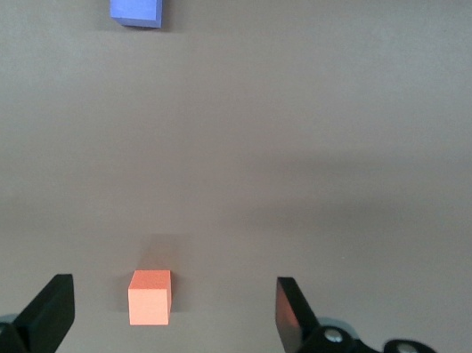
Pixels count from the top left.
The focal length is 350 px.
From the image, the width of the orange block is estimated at 6.6 centimeters.
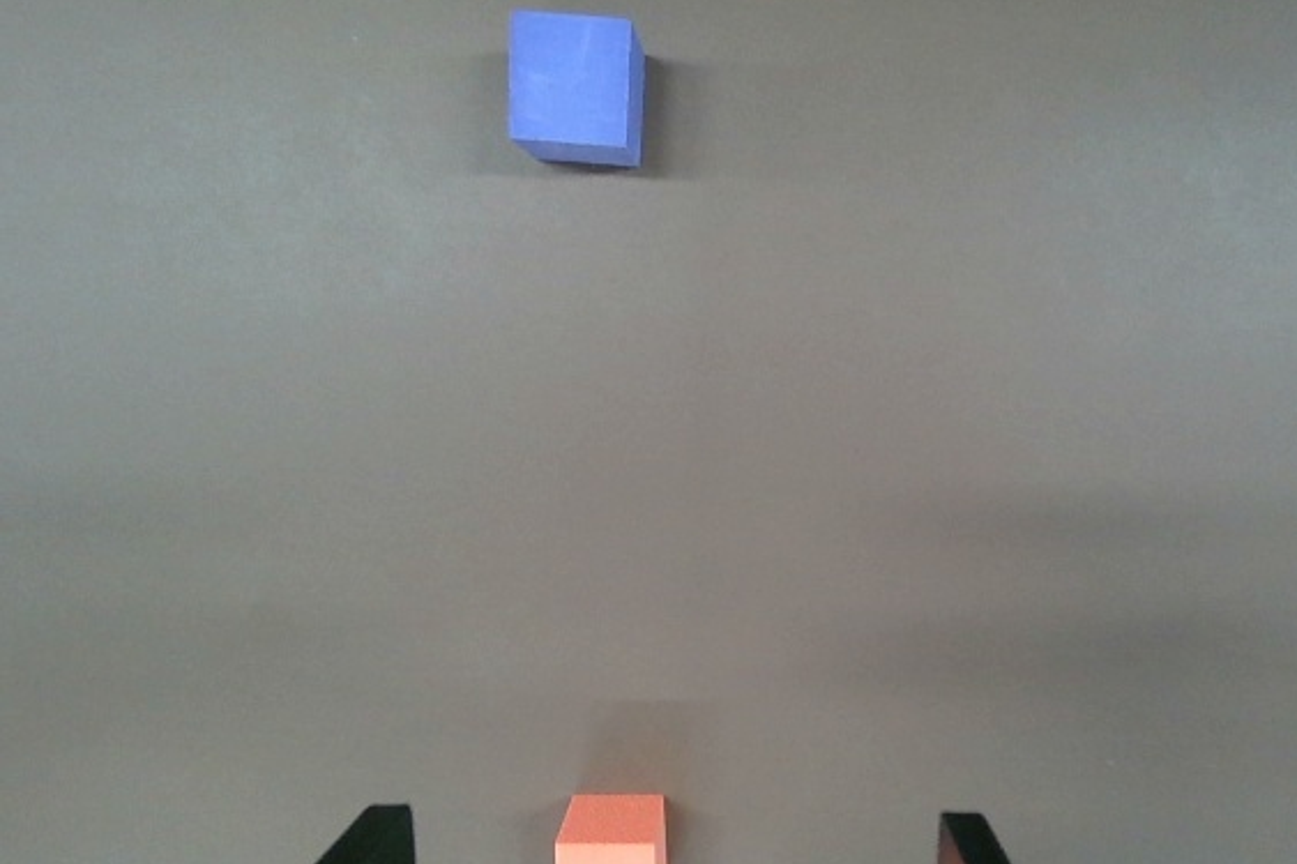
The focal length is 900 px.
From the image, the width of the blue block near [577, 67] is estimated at 6.5 centimeters.
